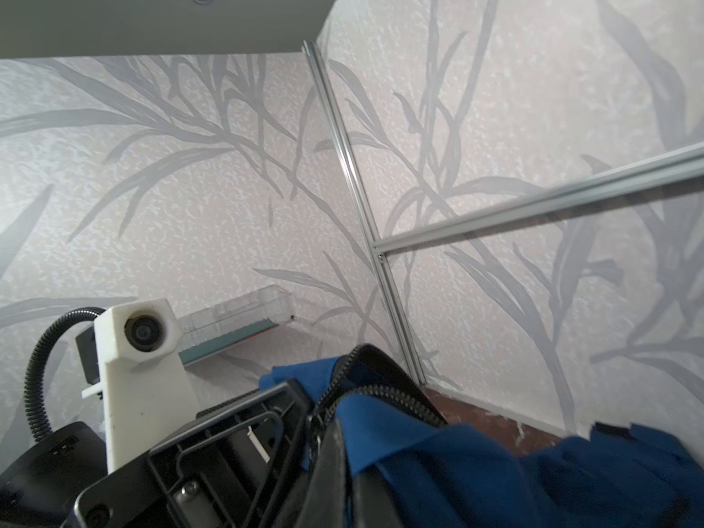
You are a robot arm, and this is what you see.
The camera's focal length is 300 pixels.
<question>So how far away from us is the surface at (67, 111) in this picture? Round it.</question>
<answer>Looking through the camera, the surface at (67, 111) is about 0.57m away.</answer>
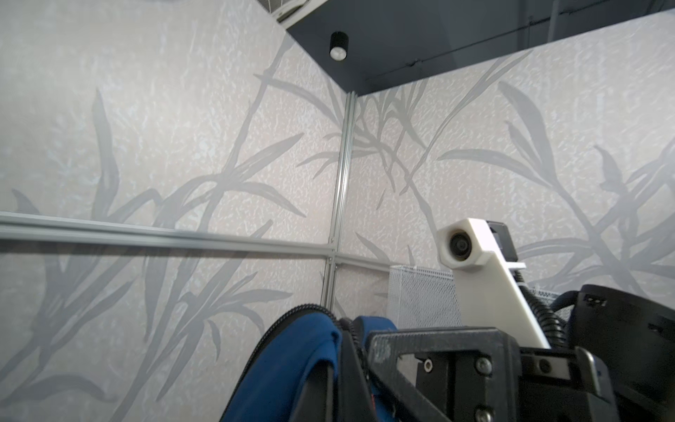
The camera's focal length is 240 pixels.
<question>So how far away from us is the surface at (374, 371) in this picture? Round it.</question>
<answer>Looking through the camera, the surface at (374, 371) is about 0.11m away.</answer>
